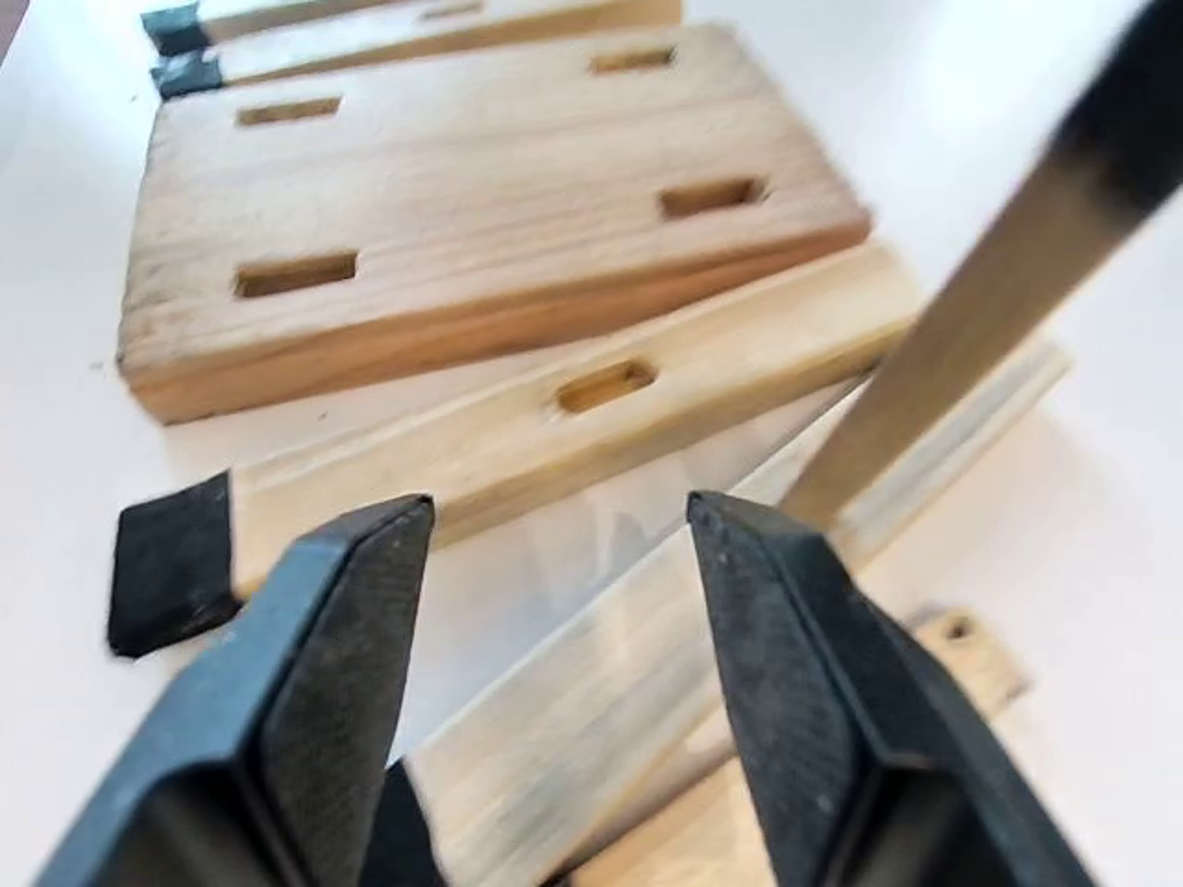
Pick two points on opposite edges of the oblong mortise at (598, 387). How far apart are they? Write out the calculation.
Physical size ≈ 2.9 cm
Edge pixels: (558, 404), (651, 367)
Size in the image = √((651 − 558)² + (404 − 367)²) = 100 px
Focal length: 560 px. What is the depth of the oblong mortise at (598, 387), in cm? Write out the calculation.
Distance = focal length × physical size ÷ size in the image = 560 × 2.9 ÷ 100 = 16.2 cm
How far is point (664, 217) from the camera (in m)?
0.182
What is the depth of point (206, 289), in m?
0.163
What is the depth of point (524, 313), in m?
0.168
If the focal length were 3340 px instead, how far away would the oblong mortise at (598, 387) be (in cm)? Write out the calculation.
Distance = focal length × physical size ÷ size in the image = 3340 × 2.9 ÷ 100 = 96.9 cm
